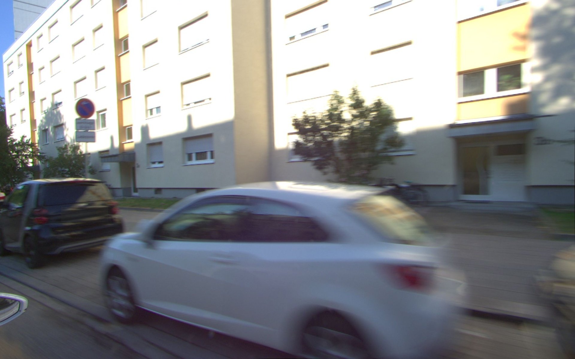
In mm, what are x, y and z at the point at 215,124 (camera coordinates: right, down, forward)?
(-3431, -2742, 13870)

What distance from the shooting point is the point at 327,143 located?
11.5 m

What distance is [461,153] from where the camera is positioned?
10910mm

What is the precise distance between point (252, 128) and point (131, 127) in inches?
405

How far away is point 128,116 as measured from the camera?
19280 millimetres

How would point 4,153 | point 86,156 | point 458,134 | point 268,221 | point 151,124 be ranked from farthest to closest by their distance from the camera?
point 4,153 > point 86,156 > point 151,124 > point 458,134 > point 268,221

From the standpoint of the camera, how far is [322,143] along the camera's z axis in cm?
988

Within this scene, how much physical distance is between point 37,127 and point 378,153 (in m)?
35.6

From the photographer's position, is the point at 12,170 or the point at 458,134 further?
the point at 12,170

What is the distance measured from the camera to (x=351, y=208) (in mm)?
2114

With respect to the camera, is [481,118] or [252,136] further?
[252,136]

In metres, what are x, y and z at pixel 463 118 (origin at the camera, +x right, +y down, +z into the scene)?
(6.27, -2.29, 10.50)

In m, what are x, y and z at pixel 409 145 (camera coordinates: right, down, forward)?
(4.72, -1.47, 11.42)

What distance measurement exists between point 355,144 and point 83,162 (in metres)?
19.6

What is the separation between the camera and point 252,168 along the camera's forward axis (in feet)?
46.5

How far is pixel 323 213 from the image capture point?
2.12 m

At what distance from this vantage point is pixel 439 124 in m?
10.6

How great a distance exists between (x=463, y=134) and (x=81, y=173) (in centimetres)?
2242

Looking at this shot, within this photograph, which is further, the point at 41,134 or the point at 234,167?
the point at 41,134

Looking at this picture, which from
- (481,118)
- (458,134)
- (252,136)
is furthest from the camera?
(252,136)

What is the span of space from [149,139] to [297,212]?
1739cm

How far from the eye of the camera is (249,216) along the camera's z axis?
2.42m

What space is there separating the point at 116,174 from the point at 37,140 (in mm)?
18032
